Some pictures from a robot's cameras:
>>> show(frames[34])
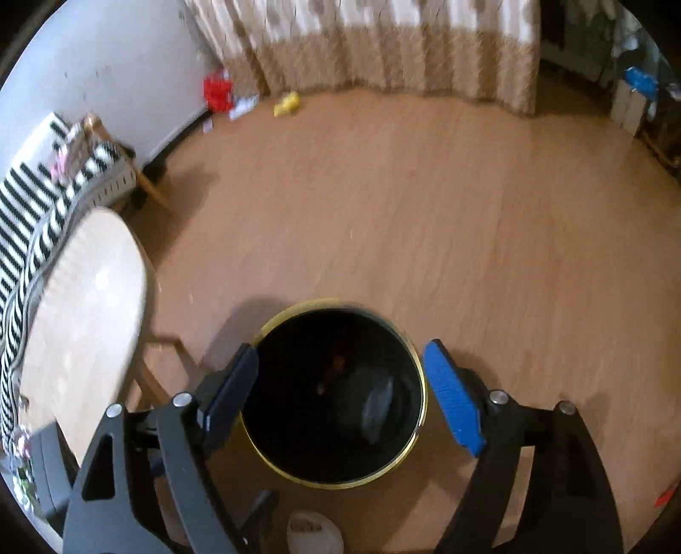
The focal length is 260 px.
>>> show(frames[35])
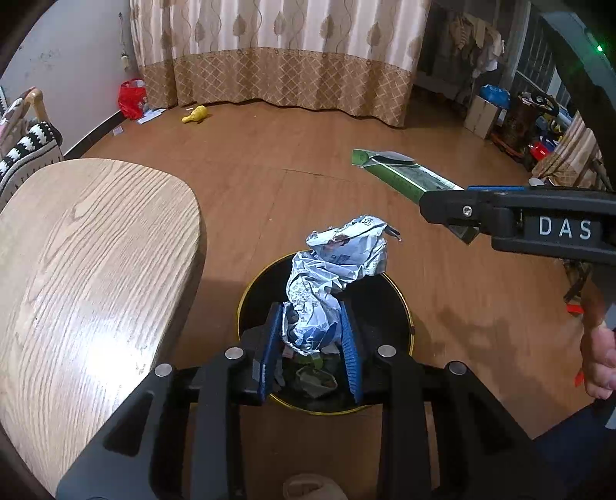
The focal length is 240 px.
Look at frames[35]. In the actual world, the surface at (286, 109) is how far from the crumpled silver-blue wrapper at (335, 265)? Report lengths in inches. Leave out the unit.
58.1
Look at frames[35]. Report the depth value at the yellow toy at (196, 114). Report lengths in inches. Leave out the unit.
44.8
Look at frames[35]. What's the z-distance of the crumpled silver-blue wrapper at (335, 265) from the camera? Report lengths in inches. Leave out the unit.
4.7
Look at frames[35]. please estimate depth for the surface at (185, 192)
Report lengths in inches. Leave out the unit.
6.1
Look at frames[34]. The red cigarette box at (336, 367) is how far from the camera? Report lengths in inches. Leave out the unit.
19.6
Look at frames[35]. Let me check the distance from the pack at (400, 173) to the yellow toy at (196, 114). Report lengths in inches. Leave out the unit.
57.1
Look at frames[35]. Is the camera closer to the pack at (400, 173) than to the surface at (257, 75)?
Yes
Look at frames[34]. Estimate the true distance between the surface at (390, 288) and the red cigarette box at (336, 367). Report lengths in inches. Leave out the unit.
9.0
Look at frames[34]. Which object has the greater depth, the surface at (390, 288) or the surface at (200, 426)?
surface at (390, 288)
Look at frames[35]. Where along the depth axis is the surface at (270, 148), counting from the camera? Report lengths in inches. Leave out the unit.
39.0
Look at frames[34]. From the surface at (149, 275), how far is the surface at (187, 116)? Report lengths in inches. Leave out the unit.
76.6
